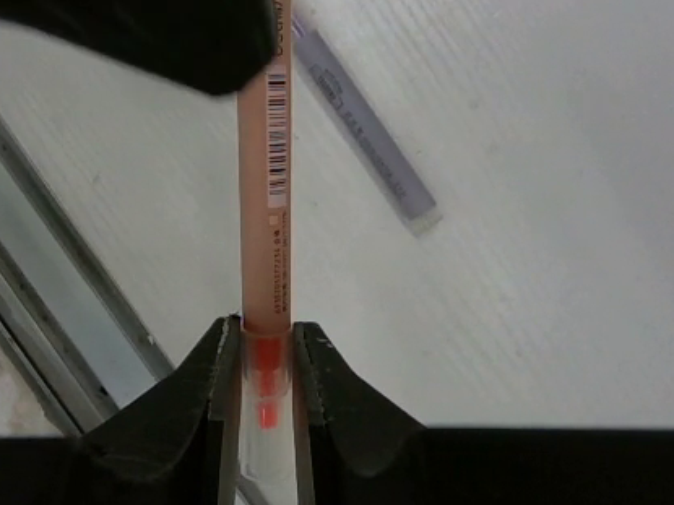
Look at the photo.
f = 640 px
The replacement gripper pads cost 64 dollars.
Guess how far the orange pen at 268,168 is from the lens. Round it. Tell me briefly. Answer: 5 in, roughly.
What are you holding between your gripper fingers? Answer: An orange pen with a barcode
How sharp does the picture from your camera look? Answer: Soft and slightly blurry
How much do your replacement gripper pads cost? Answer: 64 dollars
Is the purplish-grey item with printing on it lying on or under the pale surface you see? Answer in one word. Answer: On
